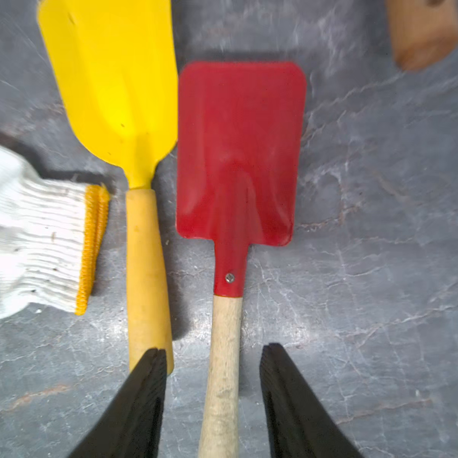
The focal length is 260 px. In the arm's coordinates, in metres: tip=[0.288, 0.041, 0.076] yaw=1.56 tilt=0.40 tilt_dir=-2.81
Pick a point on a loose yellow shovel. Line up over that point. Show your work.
Loose yellow shovel: at (113, 78)
Going straight down, the gripper lands at: (227, 310)
Offset right in the image ≈ -0.069 m
Offset up in the image ≈ 0.123 m
Image right, in the arm's axes = (cos(yaw), sin(yaw)) = (cos(1.56), sin(1.56)) = (0.011, 1.000)
Image up, in the arm's axes = (-sin(yaw), cos(yaw)) = (-1.000, 0.011)
Move = offset right × image right + offset up × image up = -0.069 × (0.011, 1.000) + 0.123 × (-1.000, 0.011) = (-0.124, -0.068) m
Target = tip + move = (0.288, 0.041) + (-0.124, -0.068) = (0.164, -0.027) m
Length of the move = √((-0.124)² + (-0.068)²) = 0.141 m
Already lined up (within 0.02 m)? 0.141 ≥ 0.02, so no
